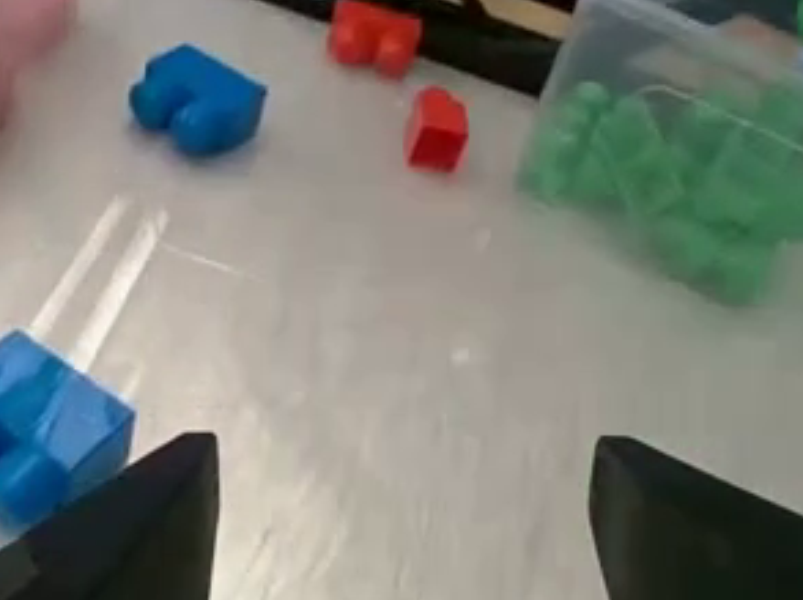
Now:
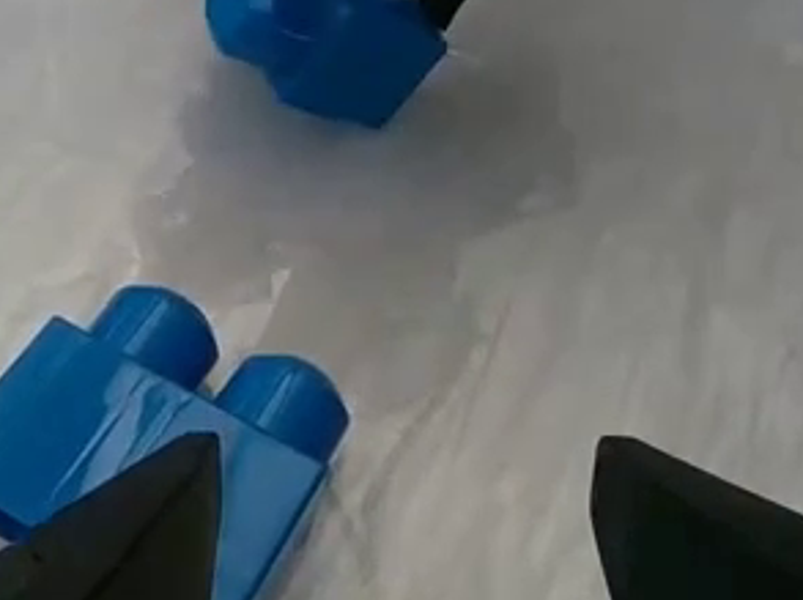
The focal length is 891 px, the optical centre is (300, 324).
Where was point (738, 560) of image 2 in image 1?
on the gripper
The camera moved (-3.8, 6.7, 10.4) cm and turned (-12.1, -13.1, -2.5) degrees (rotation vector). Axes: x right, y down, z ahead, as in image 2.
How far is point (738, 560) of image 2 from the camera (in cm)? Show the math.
Same point in image 1: it moves with the camera, so can't triangulate
Depth by eye ≈ 7.3 cm
